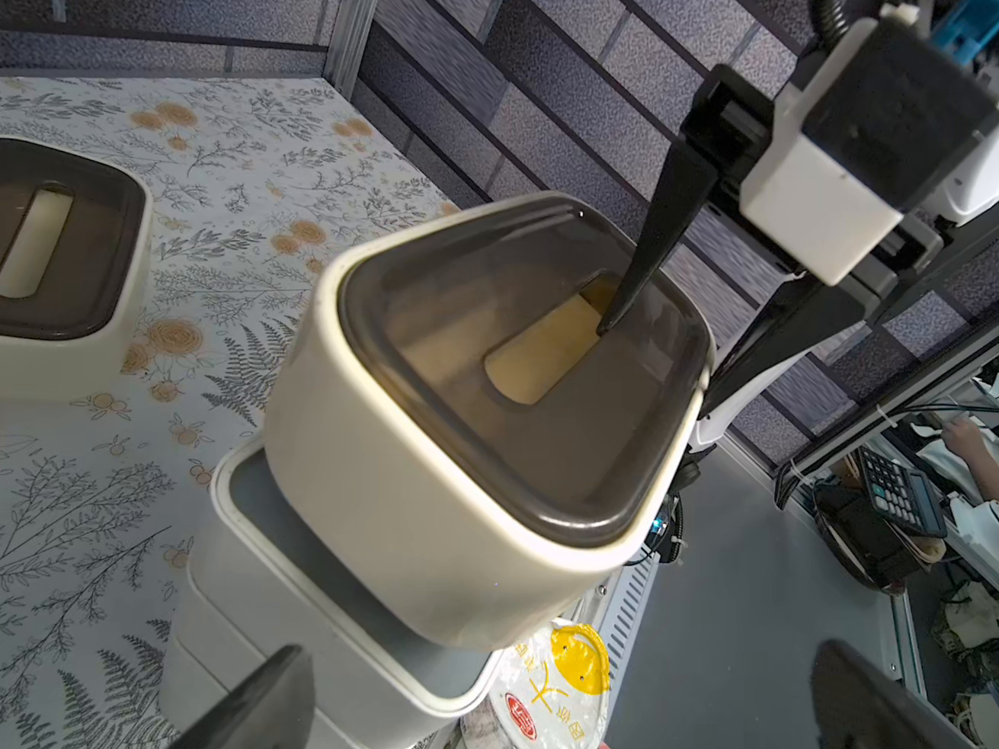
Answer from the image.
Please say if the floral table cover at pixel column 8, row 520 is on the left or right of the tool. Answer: Going by the photo, left.
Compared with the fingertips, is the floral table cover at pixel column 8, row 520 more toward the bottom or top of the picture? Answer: The floral table cover at pixel column 8, row 520 is nearer the top of the picture than the fingertips.
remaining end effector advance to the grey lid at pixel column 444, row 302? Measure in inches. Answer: 3.7 inches forward.
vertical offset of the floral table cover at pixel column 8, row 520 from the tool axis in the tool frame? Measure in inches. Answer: Move the gripper 5.3 inches down.
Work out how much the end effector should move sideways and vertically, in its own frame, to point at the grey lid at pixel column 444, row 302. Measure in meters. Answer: It's 0.036 meters to the left and 0.032 meters up in the gripper's frame.
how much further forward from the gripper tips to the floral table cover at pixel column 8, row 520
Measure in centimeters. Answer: Still 18.6 centimeters.
